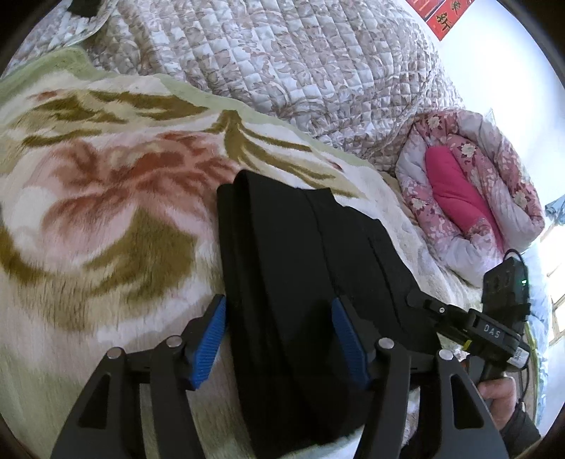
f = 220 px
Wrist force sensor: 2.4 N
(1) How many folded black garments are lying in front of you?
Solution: There is one folded black garment.
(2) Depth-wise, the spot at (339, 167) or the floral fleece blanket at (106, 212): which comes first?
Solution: floral fleece blanket at (106, 212)
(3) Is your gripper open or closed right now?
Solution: The gripper is open.
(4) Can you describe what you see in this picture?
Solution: A folded black garment lies on a fuzzy floral blanket between black gripper fingers with blue pads, with a pale quilted cover and a pink floral cushion-like item behind it, and a hand at the right edge.
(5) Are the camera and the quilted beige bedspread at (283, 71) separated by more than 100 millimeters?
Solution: yes
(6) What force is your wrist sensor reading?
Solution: The wrist force sensor reads 2.4 N.
